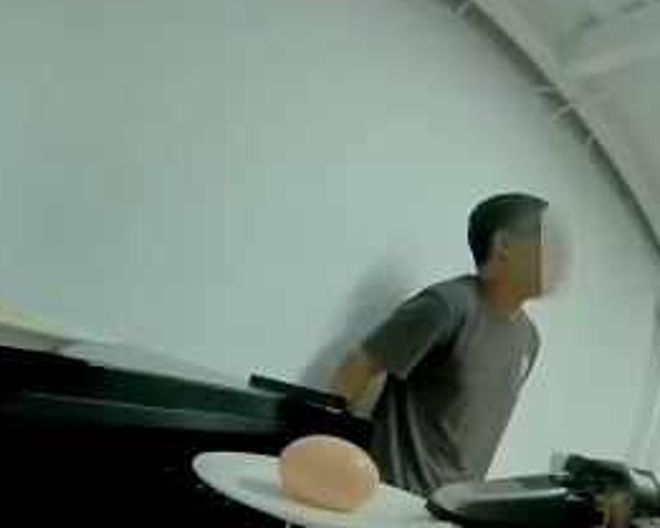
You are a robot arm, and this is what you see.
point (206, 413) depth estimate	23 cm
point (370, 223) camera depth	122 cm
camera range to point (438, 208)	140 cm
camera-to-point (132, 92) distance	86 cm
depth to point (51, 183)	73 cm
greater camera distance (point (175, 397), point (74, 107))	Point (74, 107)
